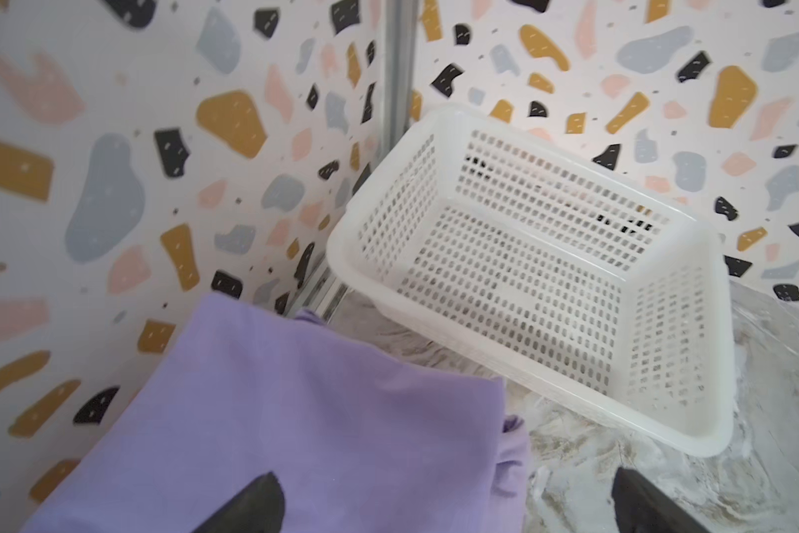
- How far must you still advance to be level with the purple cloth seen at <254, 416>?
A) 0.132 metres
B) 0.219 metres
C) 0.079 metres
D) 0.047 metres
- C
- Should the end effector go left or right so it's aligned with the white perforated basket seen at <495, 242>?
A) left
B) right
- B
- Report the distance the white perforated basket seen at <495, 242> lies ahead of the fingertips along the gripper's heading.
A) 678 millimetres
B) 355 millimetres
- B
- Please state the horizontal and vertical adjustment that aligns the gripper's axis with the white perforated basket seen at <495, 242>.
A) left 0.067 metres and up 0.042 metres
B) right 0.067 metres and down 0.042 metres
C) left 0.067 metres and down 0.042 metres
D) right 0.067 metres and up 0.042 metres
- B
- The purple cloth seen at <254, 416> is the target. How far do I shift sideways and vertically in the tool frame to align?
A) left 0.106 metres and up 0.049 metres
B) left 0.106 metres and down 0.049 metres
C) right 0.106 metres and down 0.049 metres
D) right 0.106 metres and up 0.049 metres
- B
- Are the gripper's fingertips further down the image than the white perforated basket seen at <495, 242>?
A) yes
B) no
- A
